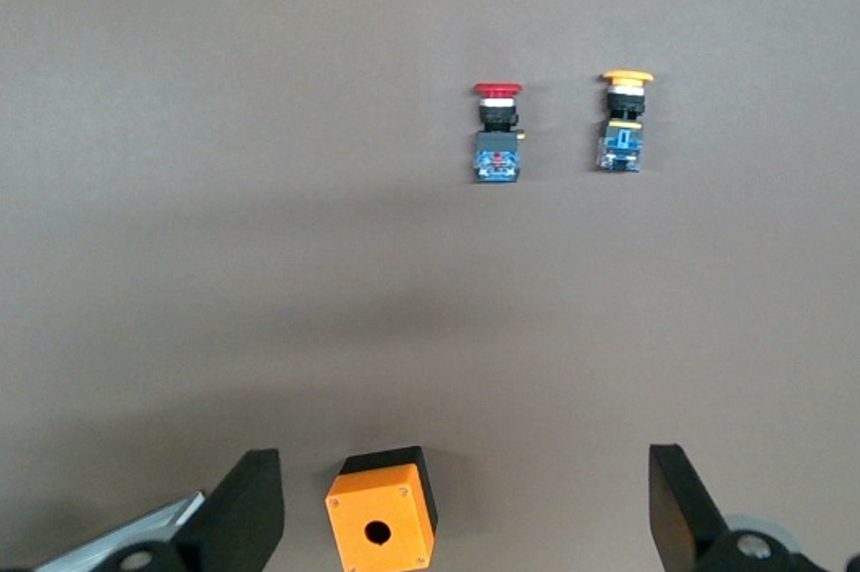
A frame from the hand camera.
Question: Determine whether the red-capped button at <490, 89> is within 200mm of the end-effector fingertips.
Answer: No.

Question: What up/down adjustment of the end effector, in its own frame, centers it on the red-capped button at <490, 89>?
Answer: 130mm up.

